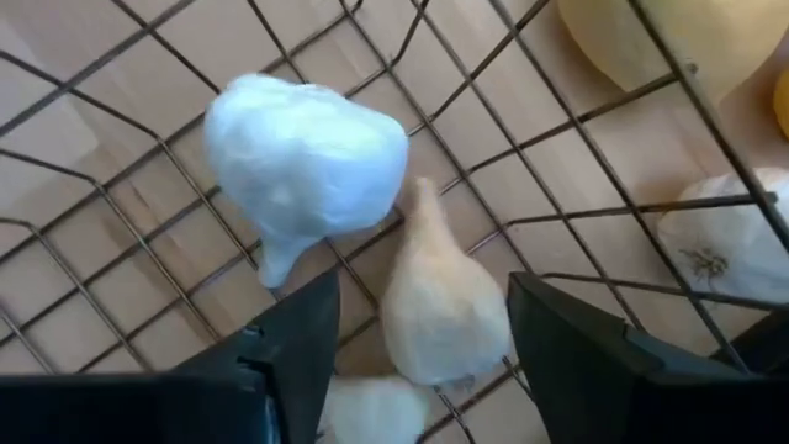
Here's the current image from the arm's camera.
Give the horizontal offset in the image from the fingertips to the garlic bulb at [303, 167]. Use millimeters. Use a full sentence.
The lateral move that lines the hand up with the garlic bulb at [303, 167] is 32 millimeters left.
